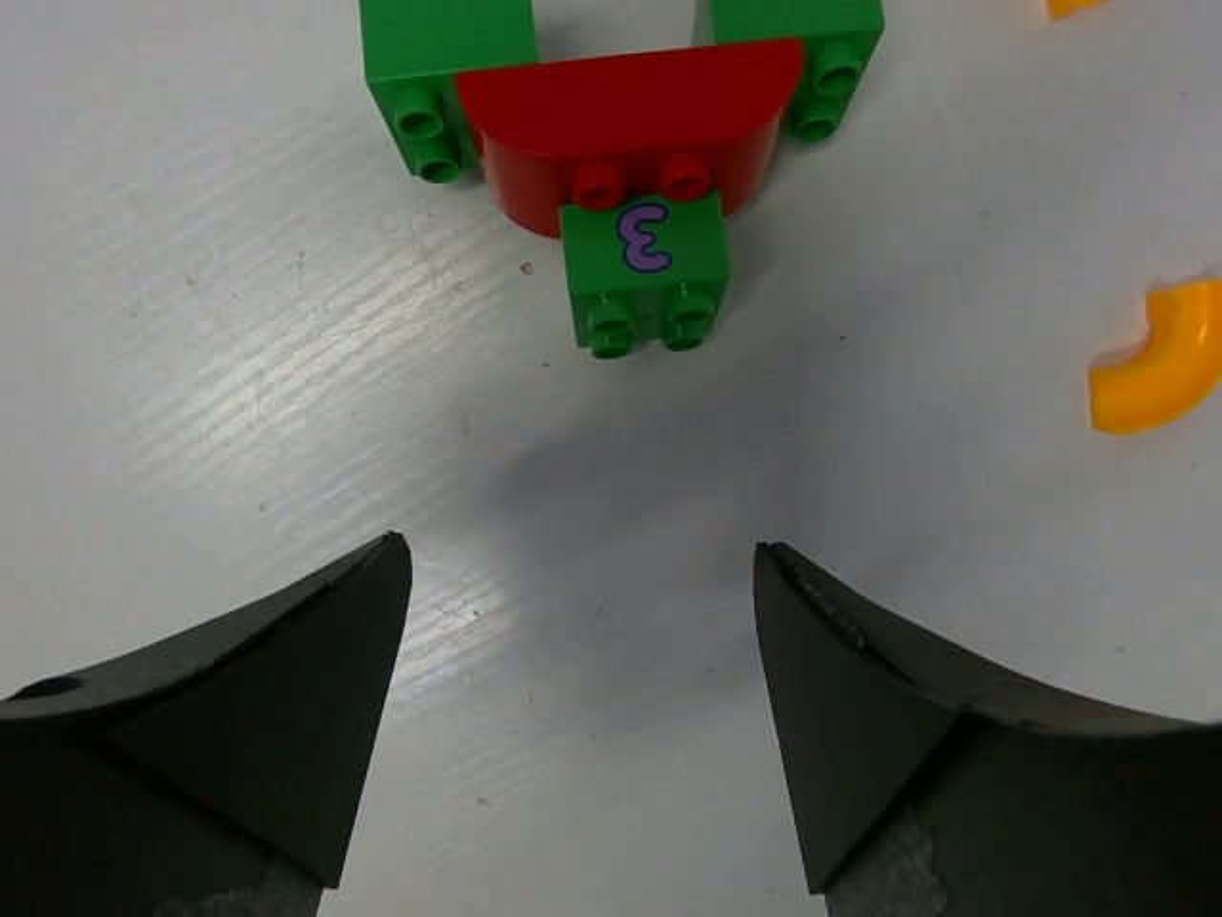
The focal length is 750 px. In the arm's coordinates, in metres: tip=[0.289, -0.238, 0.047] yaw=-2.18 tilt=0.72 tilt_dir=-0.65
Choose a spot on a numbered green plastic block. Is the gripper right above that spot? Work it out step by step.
Numbered green plastic block: at (422, 42)
Going straight down, the gripper lands at: (581, 508)
Offset right in the picture: about -0.028 m
Offset up in the picture: about 0.094 m
Picture right, in the arm's axes = (cos(yaw), sin(yaw)) = (cos(-2.18), sin(-2.18)) = (-0.572, -0.820)
Picture up, in the arm's axes = (-sin(yaw), cos(yaw)) = (0.820, -0.572)
Move = offset right * picture right + offset up * picture up = -0.028 * (-0.572, -0.820) + 0.094 * (0.820, -0.572) = (0.093, -0.031) m
Target = tip + move = (0.289, -0.238) + (0.093, -0.031) = (0.382, -0.269) m
Length of the move = sqrt(0.093^2 + (-0.031)^2) = 0.098 m
Lined up (within 0.02 m)? 0.098 >= 0.02, so no
